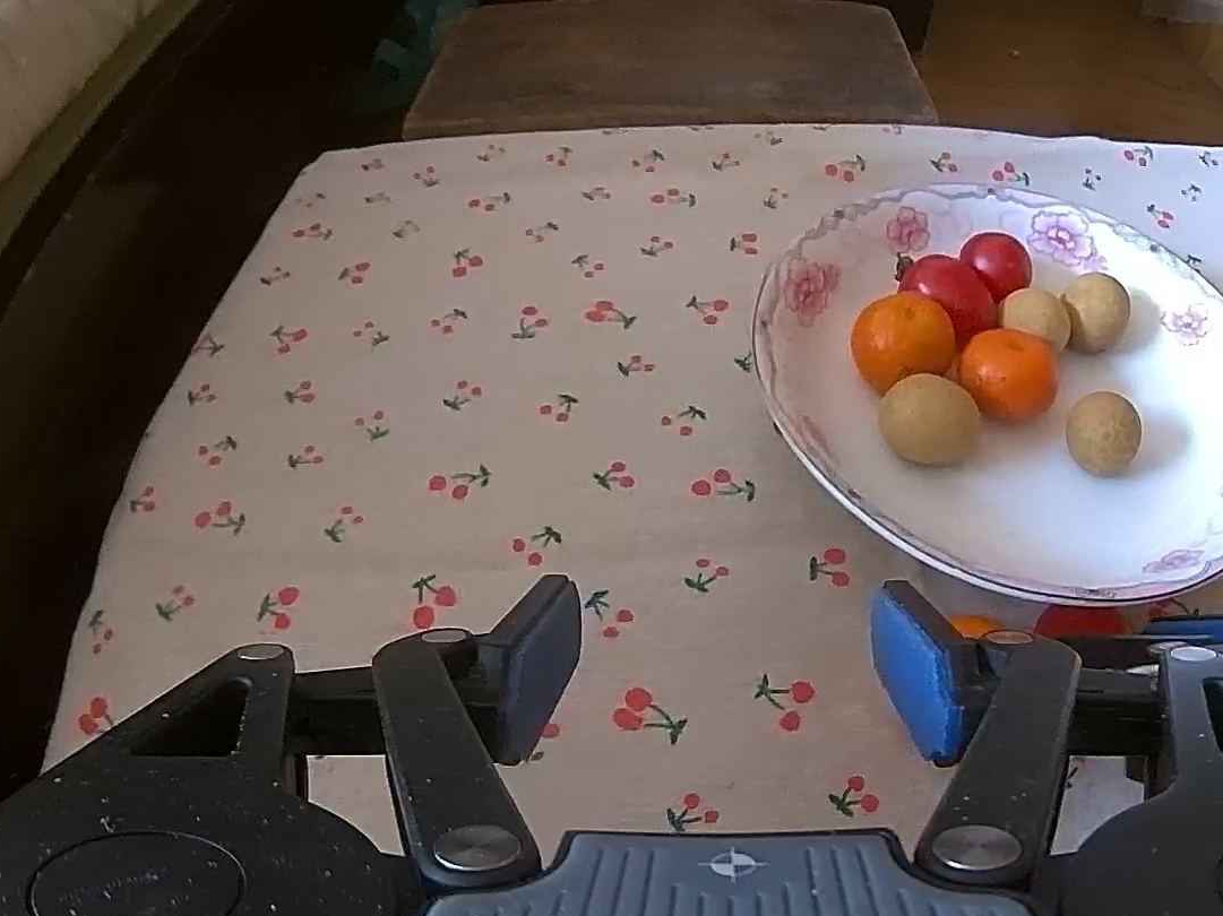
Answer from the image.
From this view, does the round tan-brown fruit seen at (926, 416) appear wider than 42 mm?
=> no
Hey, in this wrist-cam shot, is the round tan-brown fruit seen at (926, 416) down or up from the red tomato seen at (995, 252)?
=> down
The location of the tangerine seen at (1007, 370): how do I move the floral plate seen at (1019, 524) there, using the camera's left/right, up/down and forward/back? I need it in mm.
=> 1 mm left / 47 mm up / 12 mm forward
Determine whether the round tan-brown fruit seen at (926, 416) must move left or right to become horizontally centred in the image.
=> left
